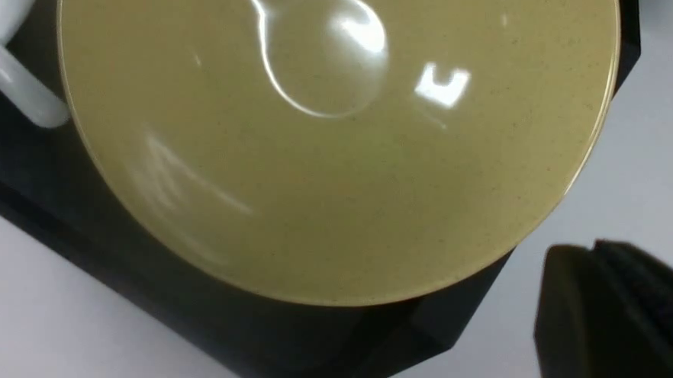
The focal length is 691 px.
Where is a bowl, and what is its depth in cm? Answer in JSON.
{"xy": [332, 56], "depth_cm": 35.2}
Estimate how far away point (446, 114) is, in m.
0.332
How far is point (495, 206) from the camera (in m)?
0.289
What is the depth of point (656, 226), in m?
0.364
